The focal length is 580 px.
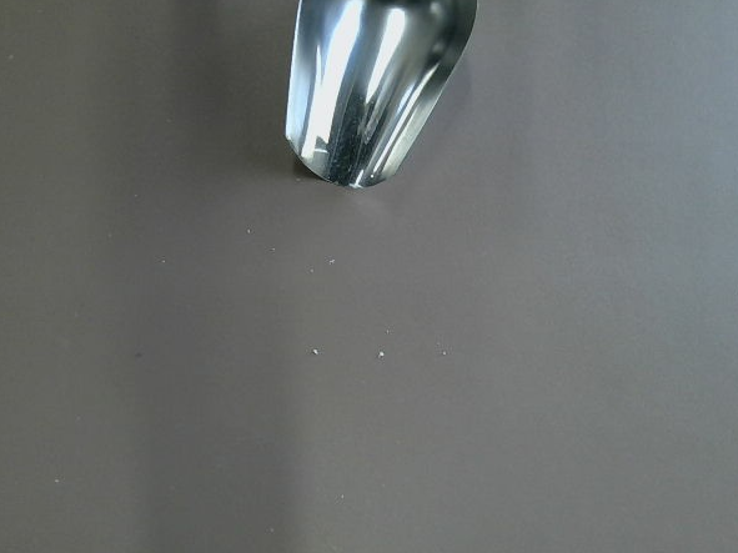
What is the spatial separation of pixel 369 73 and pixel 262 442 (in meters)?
0.23

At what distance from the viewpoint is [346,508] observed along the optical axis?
34.8 centimetres

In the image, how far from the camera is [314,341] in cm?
35.0

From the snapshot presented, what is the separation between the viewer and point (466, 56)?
353mm

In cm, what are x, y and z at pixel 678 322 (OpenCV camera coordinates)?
(18.8, 2.8, 34.9)

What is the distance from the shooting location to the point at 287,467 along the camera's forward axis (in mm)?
349

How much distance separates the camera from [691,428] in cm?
34.7

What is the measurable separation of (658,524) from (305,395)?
0.745 ft

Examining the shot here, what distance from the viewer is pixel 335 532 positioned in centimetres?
34.7

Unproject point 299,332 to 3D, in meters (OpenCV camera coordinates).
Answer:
(-0.042, 0.034, 0.351)

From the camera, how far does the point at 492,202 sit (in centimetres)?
35.1

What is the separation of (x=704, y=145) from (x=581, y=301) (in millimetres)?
123

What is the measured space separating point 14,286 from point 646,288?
38.4cm

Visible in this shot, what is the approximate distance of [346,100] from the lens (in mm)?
332

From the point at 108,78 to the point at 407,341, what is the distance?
0.803ft

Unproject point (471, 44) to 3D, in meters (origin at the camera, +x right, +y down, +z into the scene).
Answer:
(0.063, -0.143, 0.353)

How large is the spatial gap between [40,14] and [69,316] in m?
0.19

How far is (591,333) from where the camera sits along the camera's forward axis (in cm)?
34.9
